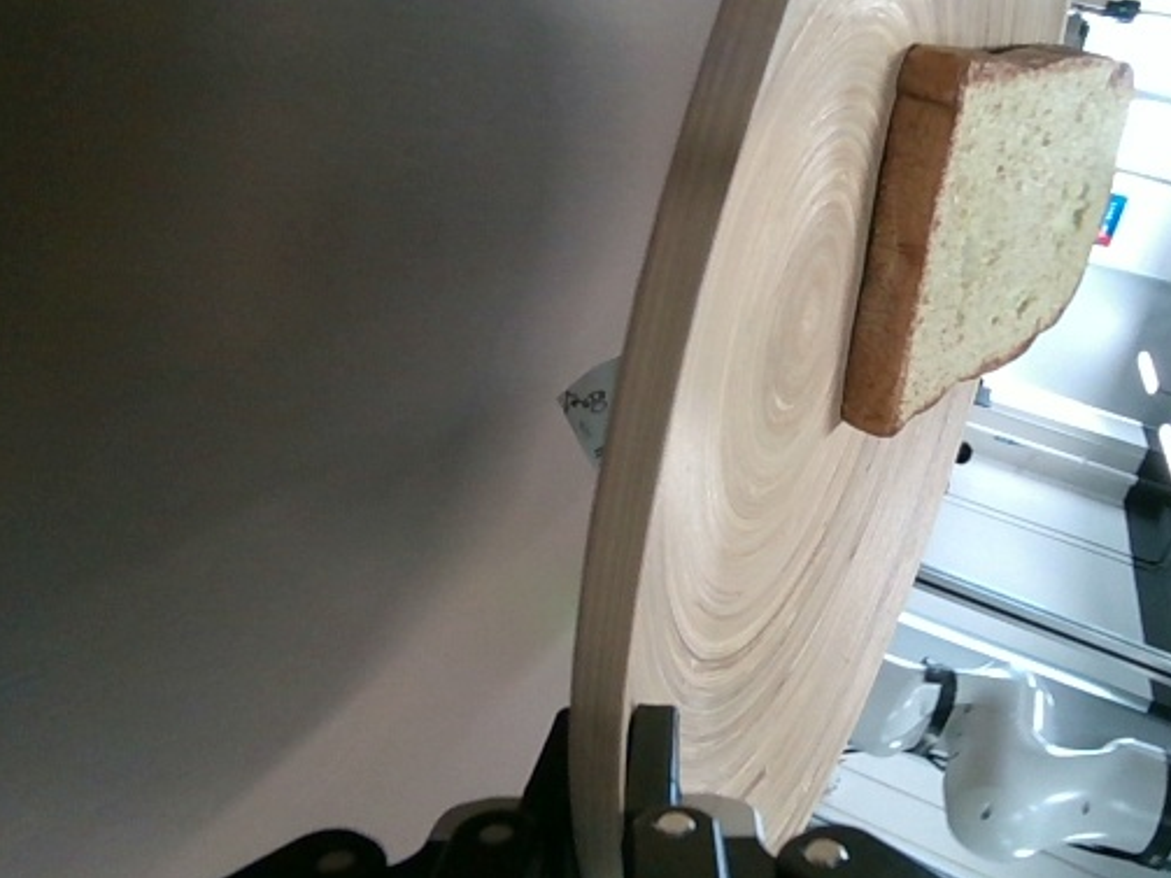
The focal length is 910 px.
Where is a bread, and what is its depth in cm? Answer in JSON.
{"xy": [981, 224], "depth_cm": 22.0}
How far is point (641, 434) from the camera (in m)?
0.119
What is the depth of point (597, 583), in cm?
12.2
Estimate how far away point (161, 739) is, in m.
0.243
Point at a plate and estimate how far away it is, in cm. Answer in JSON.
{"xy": [781, 383], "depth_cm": 20.1}
